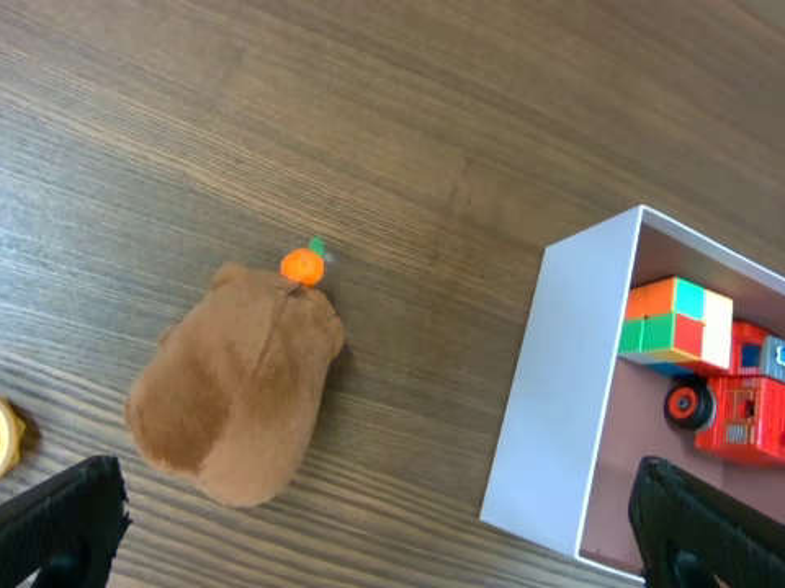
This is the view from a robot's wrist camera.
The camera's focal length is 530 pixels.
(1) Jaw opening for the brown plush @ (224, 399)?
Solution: 3.0 inches
